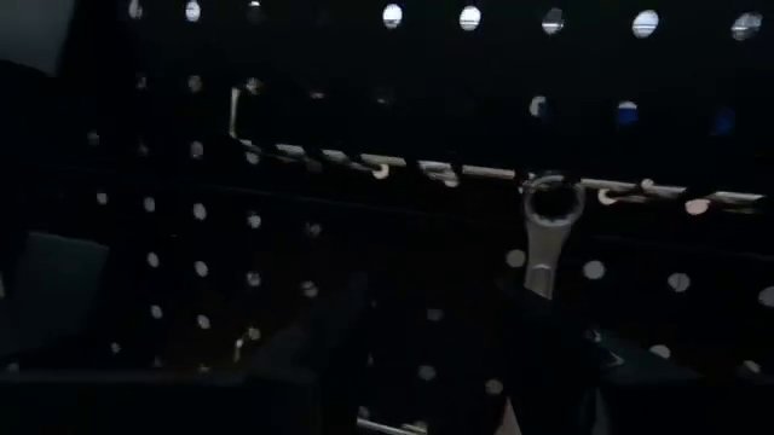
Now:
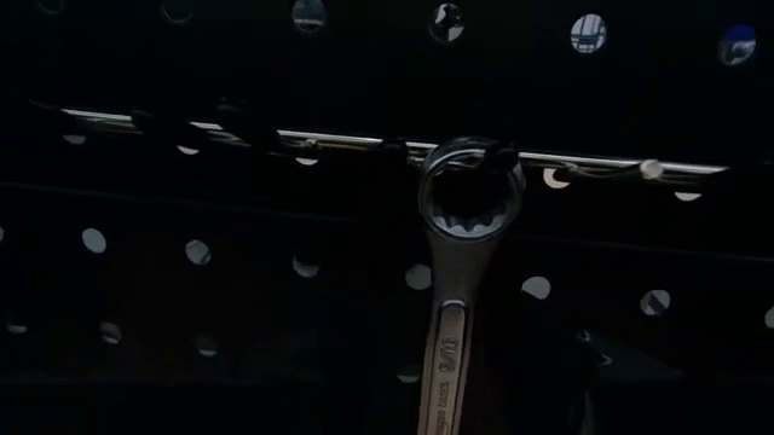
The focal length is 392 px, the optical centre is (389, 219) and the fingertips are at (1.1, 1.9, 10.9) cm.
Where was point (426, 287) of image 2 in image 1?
[520, 265]
